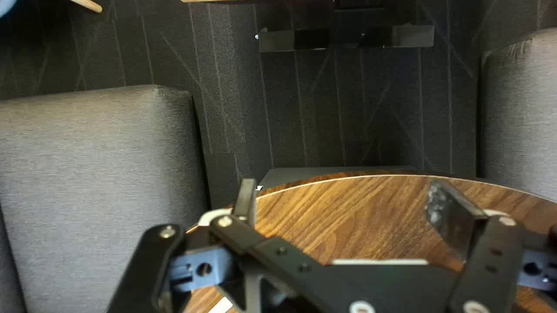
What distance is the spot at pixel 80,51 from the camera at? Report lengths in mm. About 1381 millimeters.
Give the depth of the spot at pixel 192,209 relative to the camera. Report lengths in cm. About 116.9 centimeters.
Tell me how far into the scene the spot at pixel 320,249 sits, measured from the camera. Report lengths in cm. About 31.5 centimeters.
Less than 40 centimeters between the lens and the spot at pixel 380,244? Yes.
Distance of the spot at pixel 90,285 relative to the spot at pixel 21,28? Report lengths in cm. About 115.1 centimeters.
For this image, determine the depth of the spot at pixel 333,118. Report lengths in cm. About 129.5 centimeters.
